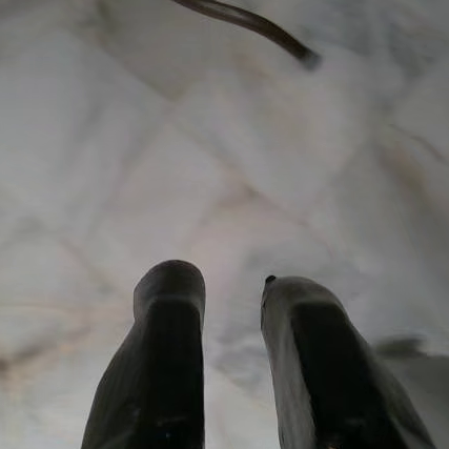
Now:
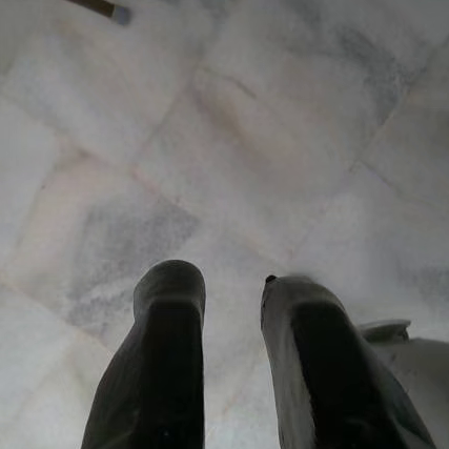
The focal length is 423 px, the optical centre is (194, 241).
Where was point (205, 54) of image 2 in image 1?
[393, 110]
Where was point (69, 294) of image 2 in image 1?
[220, 338]
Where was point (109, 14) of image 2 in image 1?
[300, 55]
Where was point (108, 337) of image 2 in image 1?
[258, 389]
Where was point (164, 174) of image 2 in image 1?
[337, 226]
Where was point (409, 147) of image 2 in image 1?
out of view
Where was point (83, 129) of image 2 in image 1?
[254, 169]
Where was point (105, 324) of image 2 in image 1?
[256, 375]
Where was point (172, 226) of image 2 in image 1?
[341, 281]
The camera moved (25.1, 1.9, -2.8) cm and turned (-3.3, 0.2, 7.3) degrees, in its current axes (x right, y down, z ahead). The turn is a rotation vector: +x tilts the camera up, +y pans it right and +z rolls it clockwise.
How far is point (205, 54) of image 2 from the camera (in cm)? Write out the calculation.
Same point in image 1: (393, 110)
Lens distortion: small
With the camera's turn undone = (393, 110) rotated by (3.3, -0.2, -7.3) degrees = (375, 58)
Parallax in x = 375 - 205 = 170 px
Pixels from centre = 375 - 194 = 181 px
Depth = (focal length * move right - pixels from centre * move ahead) / parallax = (423 * 25.1 - 181 * (-2.8)) / 170 = (10617.3 - (-506.8)) / 170 = 11124.1 / 170 = 65.4 cm
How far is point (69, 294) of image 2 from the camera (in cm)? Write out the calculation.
Same point in image 1: (220, 338)
Lens distortion: small
With the camera's turn undone = (220, 338) rotated by (3.3, -0.2, -7.3) degrees = (229, 309)
Parallax in x = 229 - 69 = 160 px
Pixels from centre = 229 - 194 = 35 px
Depth = (focal length * move right - pixels from centre * move ahead) / parallax = (423 * 25.1 - 35 * (-2.8)) / 160 = (10617.3 - (-98)) / 160 = 10715.3 / 160 = 67.0 cm
